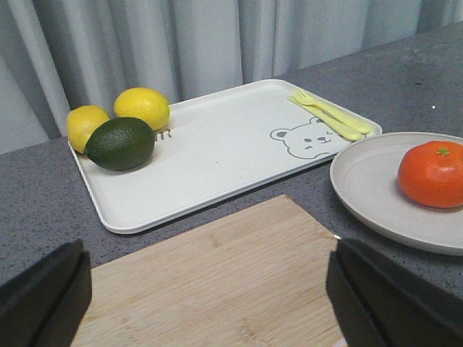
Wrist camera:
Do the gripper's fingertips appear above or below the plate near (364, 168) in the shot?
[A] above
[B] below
B
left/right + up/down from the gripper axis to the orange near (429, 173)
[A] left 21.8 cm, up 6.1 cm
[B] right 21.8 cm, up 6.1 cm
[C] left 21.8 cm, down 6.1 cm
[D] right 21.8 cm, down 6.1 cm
D
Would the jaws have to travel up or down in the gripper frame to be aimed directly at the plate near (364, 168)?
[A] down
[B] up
A
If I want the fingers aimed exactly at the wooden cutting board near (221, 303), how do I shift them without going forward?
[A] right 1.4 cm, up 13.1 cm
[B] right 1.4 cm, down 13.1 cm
B
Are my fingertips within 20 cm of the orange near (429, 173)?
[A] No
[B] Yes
A
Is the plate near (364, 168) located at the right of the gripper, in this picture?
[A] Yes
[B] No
A
